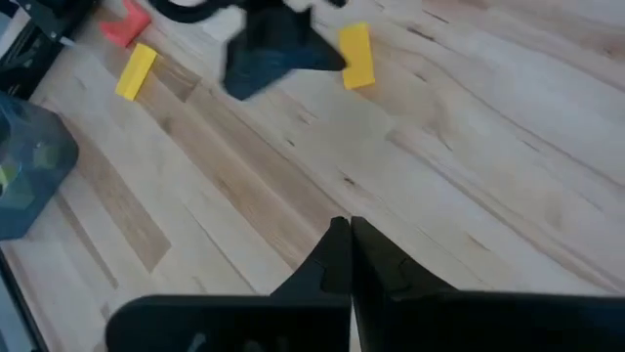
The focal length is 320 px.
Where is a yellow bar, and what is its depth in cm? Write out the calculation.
Location: (354, 44)
Edge pixels: (352, 24), (359, 86)
Apparent size = √((359 - 352)² + (86 - 24)²) = 62 px
Actual size ≈ 6.5 cm
Depth = focal length × actual size / apparent size = 320 × 6.5 / 62 = 33.5 cm
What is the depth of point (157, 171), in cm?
39.6
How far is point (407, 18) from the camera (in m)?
0.311
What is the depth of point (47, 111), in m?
0.473
